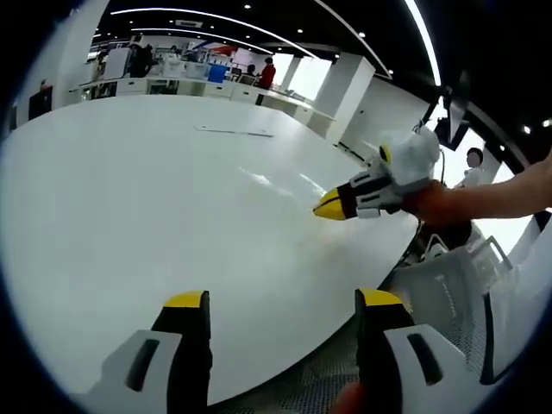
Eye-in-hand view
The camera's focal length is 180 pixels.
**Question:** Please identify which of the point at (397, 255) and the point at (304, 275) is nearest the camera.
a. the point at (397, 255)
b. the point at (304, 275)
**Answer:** b.

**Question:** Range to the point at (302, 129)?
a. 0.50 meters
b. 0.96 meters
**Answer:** b.

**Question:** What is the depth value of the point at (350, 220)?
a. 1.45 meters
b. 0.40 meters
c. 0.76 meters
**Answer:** b.

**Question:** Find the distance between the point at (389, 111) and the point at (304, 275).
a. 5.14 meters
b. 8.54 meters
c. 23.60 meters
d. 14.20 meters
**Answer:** a.

